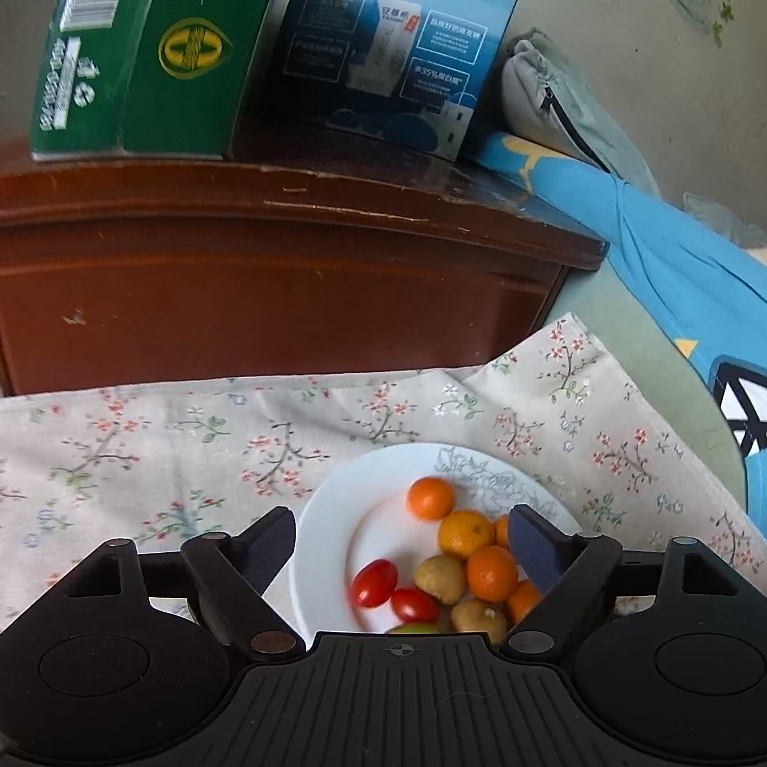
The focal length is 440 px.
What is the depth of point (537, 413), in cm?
38.9
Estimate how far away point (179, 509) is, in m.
0.227
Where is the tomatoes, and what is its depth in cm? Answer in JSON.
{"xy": [374, 583], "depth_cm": 21.3}
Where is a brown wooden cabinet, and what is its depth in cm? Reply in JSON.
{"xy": [261, 295], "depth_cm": 26.4}
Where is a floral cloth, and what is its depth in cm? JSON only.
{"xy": [78, 461], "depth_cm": 22.0}
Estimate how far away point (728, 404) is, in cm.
25.5
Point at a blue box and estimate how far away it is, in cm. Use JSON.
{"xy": [391, 65], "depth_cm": 36.3}
